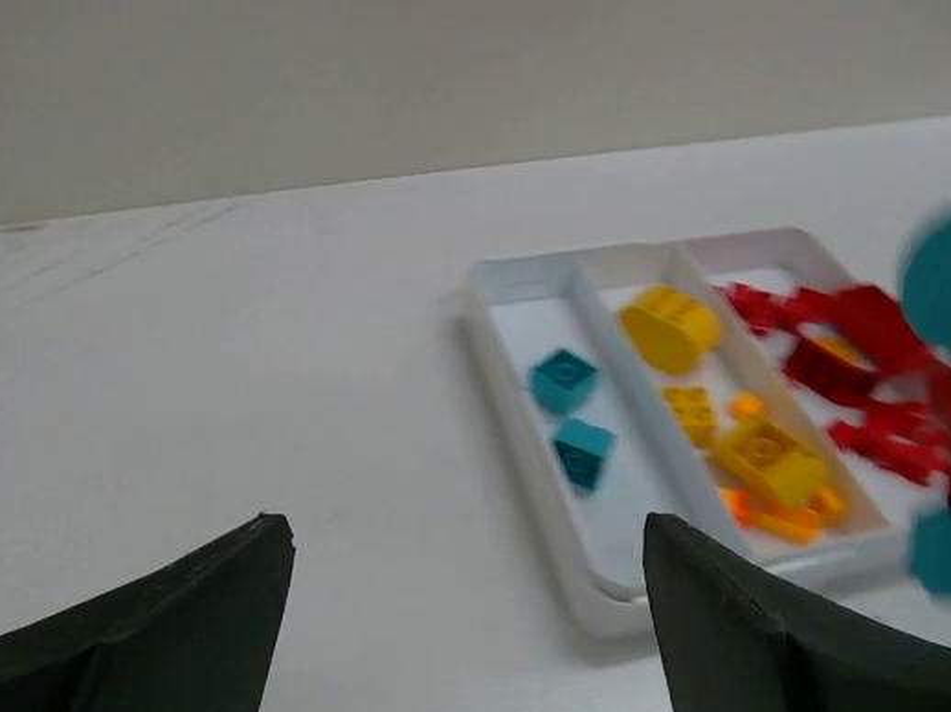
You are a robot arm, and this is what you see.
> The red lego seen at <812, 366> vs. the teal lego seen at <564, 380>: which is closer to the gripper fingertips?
The teal lego
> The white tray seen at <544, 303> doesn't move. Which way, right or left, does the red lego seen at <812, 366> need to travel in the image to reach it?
Left
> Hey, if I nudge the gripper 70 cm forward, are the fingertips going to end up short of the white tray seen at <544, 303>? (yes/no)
No
